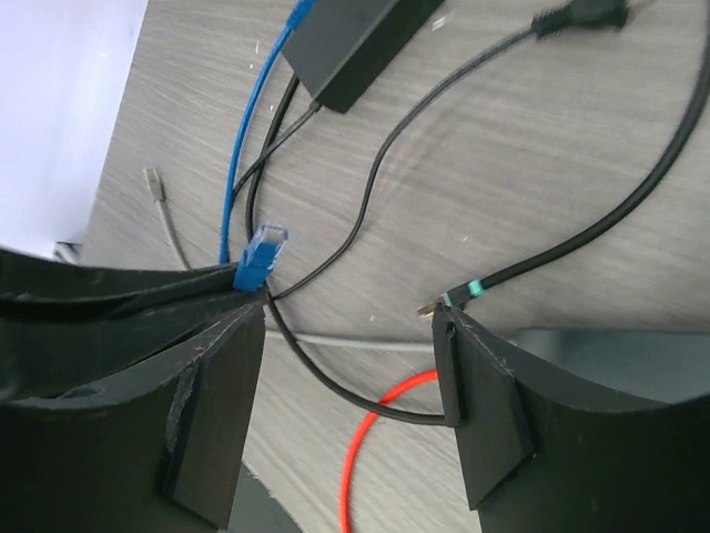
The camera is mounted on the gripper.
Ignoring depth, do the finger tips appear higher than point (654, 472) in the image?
Yes.
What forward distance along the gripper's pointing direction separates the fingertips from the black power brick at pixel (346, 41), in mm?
About 212 millimetres along the axis.
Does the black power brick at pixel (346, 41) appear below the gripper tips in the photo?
No.
